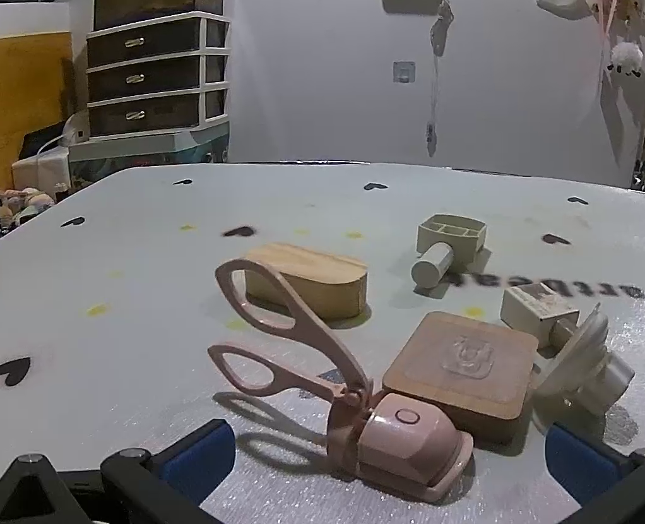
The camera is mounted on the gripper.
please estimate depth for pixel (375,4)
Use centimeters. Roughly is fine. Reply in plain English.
Looks like 106 centimeters.
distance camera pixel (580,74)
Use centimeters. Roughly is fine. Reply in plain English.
102 centimeters from the camera.
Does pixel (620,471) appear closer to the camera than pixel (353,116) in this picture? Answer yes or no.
Yes.
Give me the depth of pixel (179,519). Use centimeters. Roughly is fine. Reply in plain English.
7 centimeters, roughly.
